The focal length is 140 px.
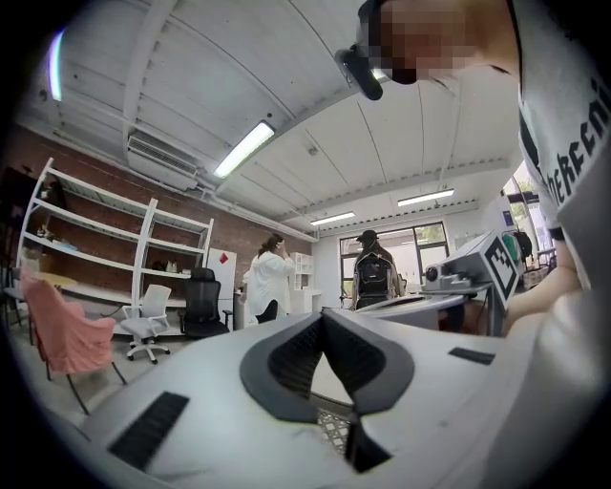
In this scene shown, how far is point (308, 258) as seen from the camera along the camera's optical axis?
4.798 meters

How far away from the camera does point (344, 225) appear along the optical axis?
4.698m

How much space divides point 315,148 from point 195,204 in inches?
94.96

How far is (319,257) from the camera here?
4.983m

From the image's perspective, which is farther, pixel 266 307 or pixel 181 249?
pixel 181 249

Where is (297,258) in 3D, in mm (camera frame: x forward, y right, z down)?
(4294, -524, 503)

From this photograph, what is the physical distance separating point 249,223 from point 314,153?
2230mm

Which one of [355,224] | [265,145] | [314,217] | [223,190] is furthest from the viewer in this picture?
[355,224]

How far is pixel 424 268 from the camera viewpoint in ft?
11.167

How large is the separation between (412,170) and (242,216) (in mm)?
3481

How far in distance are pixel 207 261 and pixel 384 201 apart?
12.392 ft

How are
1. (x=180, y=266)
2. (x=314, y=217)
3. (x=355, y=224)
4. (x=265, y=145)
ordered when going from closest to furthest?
(x=265, y=145) < (x=180, y=266) < (x=314, y=217) < (x=355, y=224)

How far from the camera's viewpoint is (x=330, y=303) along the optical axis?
4448 millimetres

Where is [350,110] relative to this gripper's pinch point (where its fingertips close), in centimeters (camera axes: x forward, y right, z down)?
(114.3, 39.0, -151.4)

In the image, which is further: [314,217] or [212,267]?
[314,217]

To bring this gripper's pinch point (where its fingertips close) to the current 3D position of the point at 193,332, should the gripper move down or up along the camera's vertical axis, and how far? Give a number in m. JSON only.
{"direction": "down", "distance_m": 0.879}

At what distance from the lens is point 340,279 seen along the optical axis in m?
4.515

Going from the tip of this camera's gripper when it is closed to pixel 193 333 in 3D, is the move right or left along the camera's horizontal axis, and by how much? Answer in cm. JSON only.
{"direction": "left", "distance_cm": 123.4}

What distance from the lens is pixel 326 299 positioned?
4553 mm

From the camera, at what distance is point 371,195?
2.617m

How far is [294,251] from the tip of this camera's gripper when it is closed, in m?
4.423

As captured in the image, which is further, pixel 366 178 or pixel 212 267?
pixel 366 178

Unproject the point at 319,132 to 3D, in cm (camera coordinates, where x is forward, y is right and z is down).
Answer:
(156.3, 5.5, -137.5)

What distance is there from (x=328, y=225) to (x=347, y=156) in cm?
286.4

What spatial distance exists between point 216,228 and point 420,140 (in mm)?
3795

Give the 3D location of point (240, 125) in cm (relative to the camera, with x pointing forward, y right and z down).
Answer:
(135.1, -90.1, -140.1)

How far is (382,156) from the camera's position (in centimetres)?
187.5
